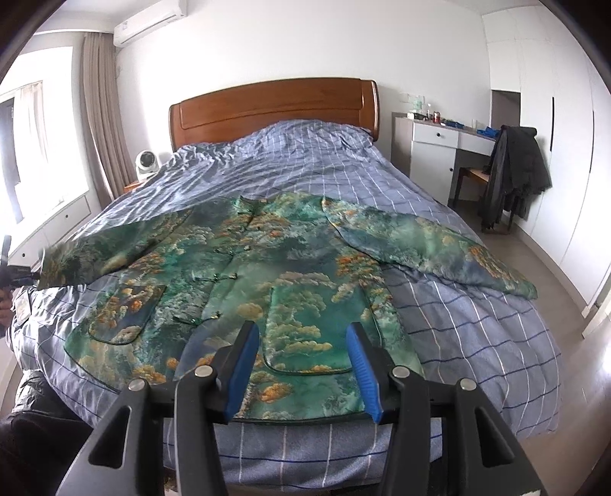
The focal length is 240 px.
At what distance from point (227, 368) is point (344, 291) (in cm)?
26.7

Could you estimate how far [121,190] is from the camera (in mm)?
1826

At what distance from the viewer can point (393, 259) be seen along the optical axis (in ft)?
1.33

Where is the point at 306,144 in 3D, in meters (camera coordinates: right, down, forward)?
(0.028, -0.784, 1.387)

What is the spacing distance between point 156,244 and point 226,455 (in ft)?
1.57

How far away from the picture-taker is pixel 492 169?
1.25 m

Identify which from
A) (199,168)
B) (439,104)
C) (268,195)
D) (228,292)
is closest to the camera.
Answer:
(228,292)

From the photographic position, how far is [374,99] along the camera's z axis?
151.2 cm

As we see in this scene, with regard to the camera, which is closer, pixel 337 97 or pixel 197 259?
pixel 197 259

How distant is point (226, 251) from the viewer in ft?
1.49

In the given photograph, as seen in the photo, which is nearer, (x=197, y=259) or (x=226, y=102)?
(x=197, y=259)

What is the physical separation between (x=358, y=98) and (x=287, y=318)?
1940 millimetres

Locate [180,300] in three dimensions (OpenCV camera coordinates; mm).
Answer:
(-196, 58, 336)

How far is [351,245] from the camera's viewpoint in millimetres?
443

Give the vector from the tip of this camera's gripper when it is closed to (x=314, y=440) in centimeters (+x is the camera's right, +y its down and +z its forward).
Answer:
(1.2, 14.8, 6.6)

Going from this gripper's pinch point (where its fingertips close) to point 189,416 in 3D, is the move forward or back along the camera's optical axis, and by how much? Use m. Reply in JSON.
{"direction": "back", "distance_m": 0.075}

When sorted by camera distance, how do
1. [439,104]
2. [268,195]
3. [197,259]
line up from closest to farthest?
[197,259] → [268,195] → [439,104]

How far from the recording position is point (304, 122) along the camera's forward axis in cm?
150.1

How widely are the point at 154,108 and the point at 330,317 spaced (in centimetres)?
255.9

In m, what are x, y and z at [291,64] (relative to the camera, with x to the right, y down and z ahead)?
(-0.096, -1.691, 1.437)

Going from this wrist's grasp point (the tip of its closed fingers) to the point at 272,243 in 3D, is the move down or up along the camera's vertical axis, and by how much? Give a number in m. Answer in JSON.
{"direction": "up", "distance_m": 0.077}

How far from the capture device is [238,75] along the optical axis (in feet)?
4.87

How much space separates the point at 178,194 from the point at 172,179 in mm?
361

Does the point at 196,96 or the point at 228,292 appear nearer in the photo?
the point at 228,292

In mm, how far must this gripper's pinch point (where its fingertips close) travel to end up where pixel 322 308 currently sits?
182

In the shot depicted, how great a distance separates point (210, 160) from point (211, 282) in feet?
4.47

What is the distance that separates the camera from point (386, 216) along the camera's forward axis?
50.8cm
